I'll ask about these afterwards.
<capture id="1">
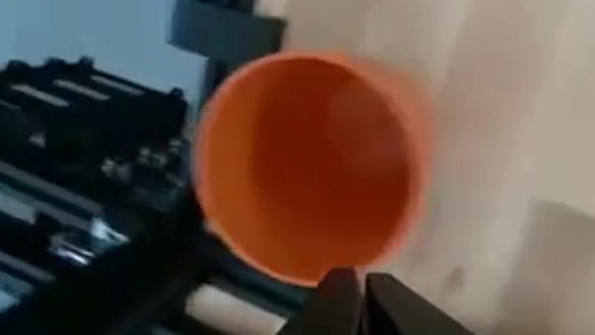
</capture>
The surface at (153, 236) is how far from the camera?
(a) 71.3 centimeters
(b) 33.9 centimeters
(b) 33.9 centimeters

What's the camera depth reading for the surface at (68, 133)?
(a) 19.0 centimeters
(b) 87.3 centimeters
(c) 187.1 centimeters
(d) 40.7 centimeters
(d) 40.7 centimeters

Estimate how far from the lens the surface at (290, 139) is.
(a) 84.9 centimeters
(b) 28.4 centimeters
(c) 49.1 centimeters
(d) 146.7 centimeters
(b) 28.4 centimeters

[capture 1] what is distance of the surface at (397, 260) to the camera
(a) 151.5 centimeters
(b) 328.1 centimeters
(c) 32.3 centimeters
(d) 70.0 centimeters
(c) 32.3 centimeters

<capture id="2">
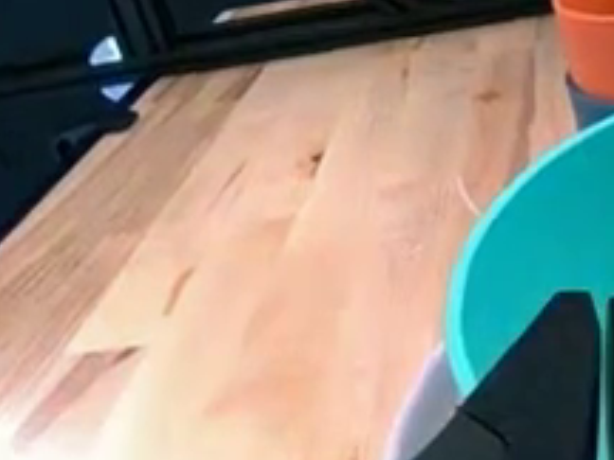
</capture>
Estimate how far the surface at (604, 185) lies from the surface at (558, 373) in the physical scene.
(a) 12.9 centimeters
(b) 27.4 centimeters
(a) 12.9 centimeters

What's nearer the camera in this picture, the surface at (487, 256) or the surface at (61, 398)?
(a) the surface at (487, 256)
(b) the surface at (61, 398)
(a) the surface at (487, 256)

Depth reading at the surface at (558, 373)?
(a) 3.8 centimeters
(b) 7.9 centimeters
(b) 7.9 centimeters

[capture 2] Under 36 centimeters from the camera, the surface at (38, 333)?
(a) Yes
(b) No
(b) No

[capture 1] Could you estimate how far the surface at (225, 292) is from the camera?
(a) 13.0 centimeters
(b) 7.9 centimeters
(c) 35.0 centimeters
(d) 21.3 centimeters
(c) 35.0 centimeters

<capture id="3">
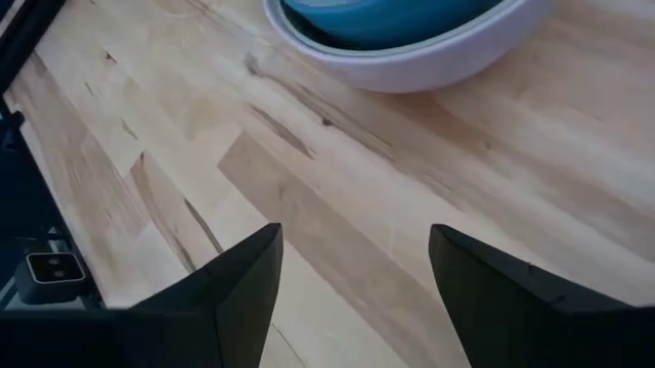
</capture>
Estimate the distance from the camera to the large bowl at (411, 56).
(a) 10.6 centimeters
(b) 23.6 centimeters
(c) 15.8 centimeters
(c) 15.8 centimeters

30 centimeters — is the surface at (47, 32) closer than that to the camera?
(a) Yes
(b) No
(b) No

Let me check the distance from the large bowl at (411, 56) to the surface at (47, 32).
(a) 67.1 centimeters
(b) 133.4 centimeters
(a) 67.1 centimeters

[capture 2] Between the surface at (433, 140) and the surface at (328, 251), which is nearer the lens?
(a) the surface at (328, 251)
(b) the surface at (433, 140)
(a) the surface at (328, 251)

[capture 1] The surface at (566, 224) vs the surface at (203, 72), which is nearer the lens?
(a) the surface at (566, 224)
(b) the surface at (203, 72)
(a) the surface at (566, 224)

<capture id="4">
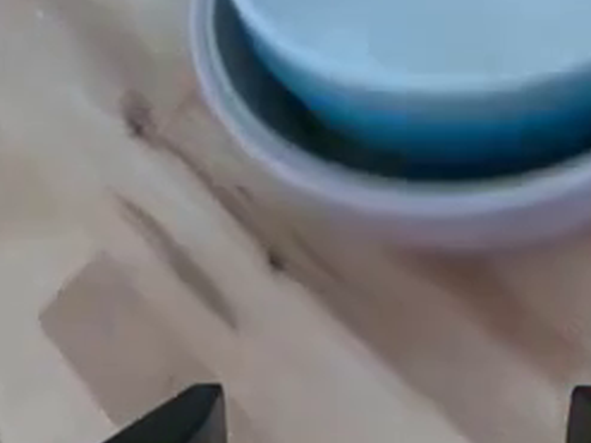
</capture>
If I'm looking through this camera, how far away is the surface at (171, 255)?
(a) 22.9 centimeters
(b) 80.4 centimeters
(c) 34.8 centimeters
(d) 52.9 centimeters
(c) 34.8 centimeters

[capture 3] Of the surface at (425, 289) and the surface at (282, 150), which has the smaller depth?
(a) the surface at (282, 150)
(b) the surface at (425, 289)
(b) the surface at (425, 289)

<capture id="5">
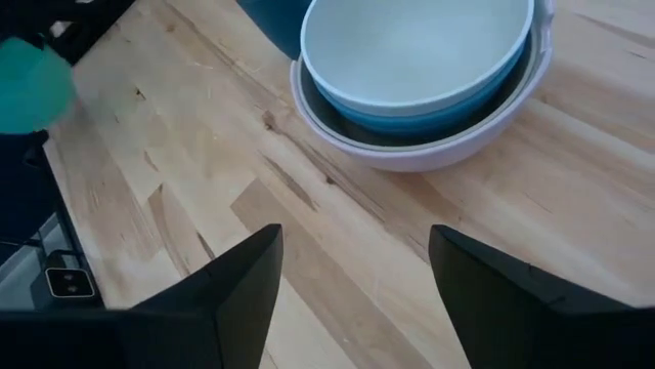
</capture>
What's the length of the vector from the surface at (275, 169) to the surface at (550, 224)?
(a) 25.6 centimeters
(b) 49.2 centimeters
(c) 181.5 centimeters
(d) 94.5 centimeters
(a) 25.6 centimeters

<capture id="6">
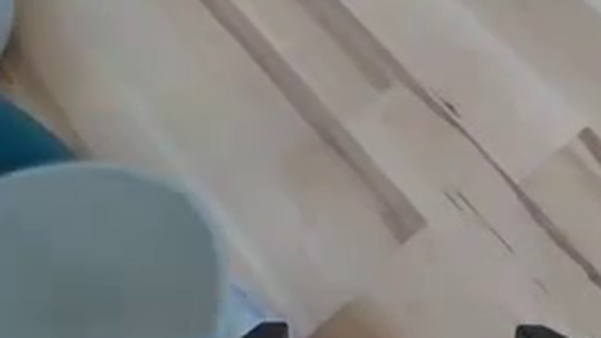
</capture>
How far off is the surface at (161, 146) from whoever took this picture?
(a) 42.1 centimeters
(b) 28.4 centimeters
(a) 42.1 centimeters

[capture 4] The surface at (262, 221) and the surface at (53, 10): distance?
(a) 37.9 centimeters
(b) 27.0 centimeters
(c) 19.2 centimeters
(c) 19.2 centimeters

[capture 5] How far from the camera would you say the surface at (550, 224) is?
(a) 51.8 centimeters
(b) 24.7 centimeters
(b) 24.7 centimeters

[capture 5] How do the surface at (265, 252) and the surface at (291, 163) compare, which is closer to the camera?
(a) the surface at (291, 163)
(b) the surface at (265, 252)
(b) the surface at (265, 252)

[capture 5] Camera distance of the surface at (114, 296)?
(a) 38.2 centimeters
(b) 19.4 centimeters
(a) 38.2 centimeters

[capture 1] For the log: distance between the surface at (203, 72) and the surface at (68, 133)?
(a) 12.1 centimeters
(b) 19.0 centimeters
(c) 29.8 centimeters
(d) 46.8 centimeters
(a) 12.1 centimeters

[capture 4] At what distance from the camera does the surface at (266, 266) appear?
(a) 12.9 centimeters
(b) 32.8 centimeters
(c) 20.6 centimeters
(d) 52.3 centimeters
(b) 32.8 centimeters

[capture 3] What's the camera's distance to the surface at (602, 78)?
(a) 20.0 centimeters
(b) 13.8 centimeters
(a) 20.0 centimeters

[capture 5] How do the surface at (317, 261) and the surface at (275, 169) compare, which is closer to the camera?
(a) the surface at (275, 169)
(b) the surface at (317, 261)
(b) the surface at (317, 261)

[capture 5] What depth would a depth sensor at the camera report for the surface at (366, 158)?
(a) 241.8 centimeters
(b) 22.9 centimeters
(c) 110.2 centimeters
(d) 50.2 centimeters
(b) 22.9 centimeters

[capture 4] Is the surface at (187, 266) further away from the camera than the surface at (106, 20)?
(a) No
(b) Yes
(a) No

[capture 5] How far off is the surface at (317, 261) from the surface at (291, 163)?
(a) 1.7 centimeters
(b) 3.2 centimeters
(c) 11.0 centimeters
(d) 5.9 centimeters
(c) 11.0 centimeters

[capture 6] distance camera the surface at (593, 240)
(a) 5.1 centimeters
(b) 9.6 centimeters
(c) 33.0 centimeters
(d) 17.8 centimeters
(c) 33.0 centimeters

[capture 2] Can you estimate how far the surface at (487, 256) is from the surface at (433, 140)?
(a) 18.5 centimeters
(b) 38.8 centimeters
(b) 38.8 centimeters

